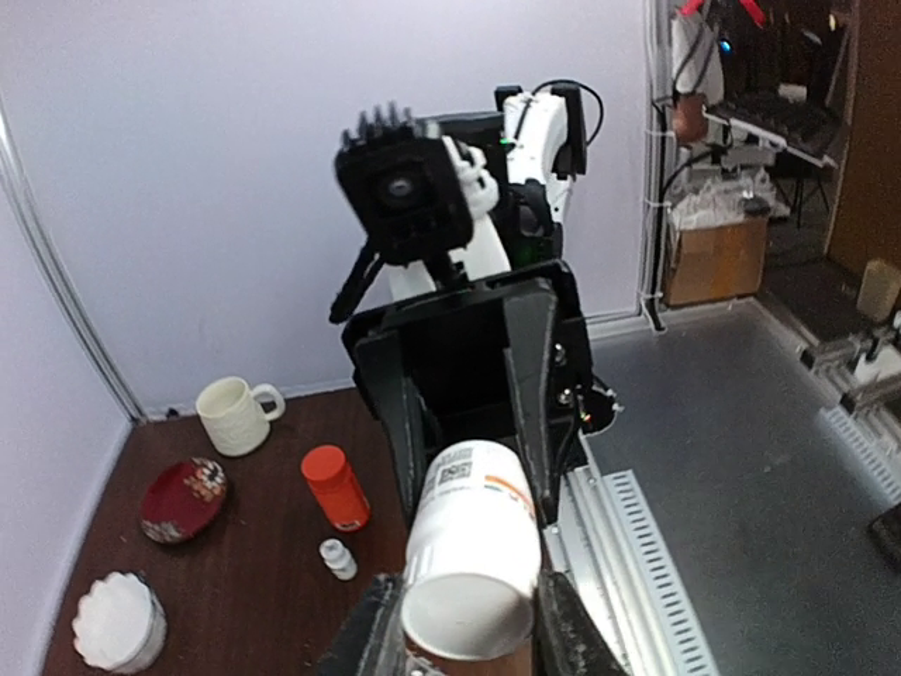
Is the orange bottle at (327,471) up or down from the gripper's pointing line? down
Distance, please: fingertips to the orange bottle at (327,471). 43.0 centimeters
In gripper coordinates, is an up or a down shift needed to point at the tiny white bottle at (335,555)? down
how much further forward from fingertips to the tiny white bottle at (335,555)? 27.0 centimeters
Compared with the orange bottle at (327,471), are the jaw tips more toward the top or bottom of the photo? bottom
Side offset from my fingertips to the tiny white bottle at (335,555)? left 14.1 centimeters
